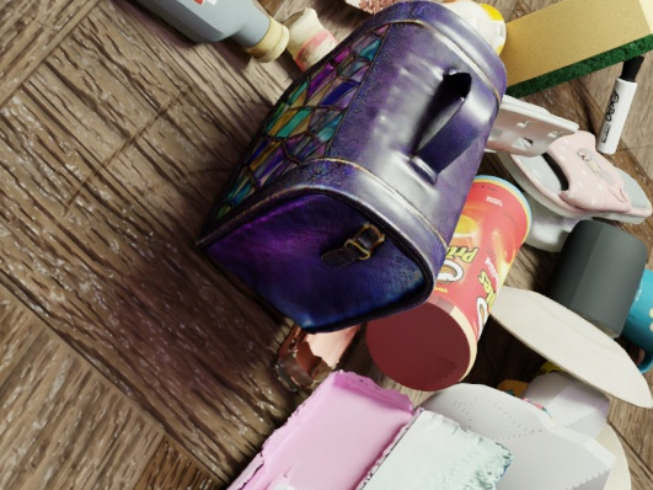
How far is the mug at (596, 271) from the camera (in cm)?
114.1
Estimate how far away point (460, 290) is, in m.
0.901
